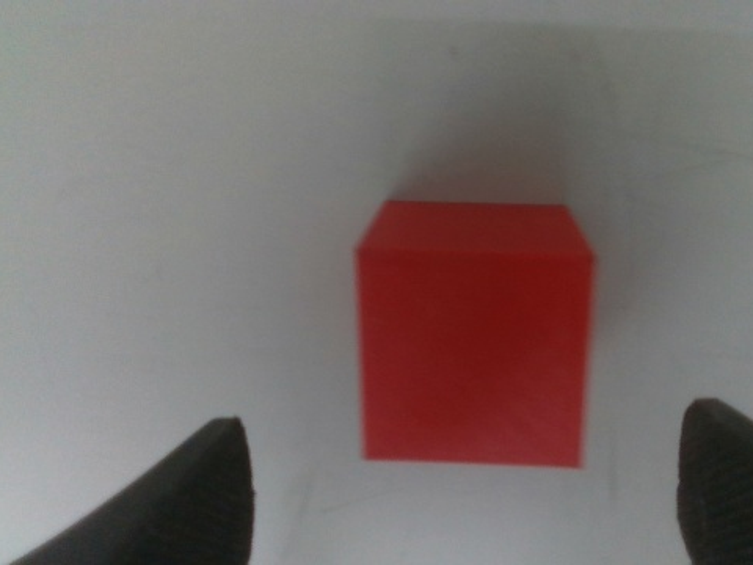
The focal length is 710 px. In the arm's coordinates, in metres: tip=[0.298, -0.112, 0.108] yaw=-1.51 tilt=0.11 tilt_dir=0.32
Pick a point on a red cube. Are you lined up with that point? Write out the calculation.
Red cube: pixel (476, 333)
Where the gripper would land: (477, 390)
Offset right in the picture ≈ 0.000 m
Offset up in the picture ≈ 0.012 m
Picture right, in the arm's axes = (cos(yaw), sin(yaw)) = (cos(-1.51), sin(-1.51)) = (0.061, -0.998)
Picture up, in the arm's axes = (-sin(yaw), cos(yaw)) = (0.998, 0.061)
Move = offset right × picture right + offset up × picture up = 0.000 × (0.061, -0.998) + 0.012 × (0.998, 0.061) = (0.012, 0.001) m
Goal = tip + move = (0.298, -0.112) + (0.012, 0.001) = (0.310, -0.111) m
Length of the move = √(0.012² + 0.001²) = 0.012 m
Lined up (within 0.02 m)? 0.012 < 0.02, so yes
